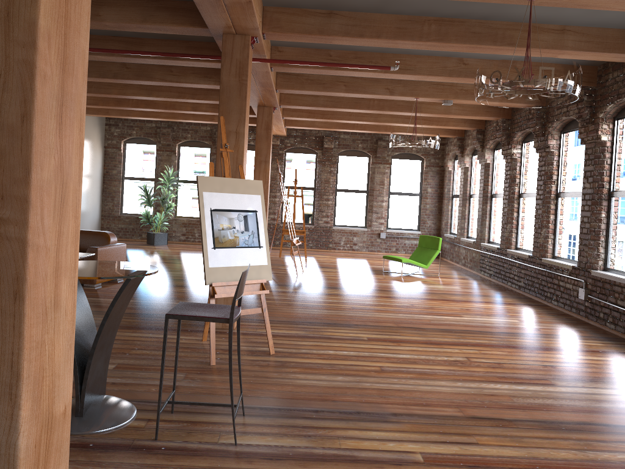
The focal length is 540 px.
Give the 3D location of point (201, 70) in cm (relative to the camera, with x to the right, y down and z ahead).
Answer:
(-176, -219, 853)

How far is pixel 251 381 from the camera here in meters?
4.12

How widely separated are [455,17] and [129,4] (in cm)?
338

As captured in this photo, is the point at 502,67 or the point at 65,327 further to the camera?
the point at 502,67

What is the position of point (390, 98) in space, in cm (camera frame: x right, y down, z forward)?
(128, -181, 882)

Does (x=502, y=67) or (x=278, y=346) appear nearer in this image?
(x=502, y=67)

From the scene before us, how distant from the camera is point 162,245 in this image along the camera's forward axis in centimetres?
1408

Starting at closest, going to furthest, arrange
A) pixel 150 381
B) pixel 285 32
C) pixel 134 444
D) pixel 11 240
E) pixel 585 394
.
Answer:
1. pixel 11 240
2. pixel 134 444
3. pixel 150 381
4. pixel 585 394
5. pixel 285 32

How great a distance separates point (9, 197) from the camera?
49.4 inches

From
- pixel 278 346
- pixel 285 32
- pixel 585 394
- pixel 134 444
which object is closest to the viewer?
pixel 134 444

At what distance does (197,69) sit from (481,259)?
6.95 metres

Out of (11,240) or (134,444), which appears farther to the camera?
(134,444)

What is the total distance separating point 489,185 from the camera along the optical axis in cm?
1149

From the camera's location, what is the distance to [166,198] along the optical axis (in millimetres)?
13976

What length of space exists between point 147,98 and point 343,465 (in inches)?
341

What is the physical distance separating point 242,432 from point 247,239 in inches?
78.5

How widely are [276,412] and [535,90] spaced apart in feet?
10.7

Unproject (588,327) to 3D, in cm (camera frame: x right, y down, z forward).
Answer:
(346, 148, 679)

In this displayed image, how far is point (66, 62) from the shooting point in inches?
55.0

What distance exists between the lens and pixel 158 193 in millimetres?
14837

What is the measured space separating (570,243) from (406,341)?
3869 mm

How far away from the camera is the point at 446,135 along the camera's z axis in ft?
42.8

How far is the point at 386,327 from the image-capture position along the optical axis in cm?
617
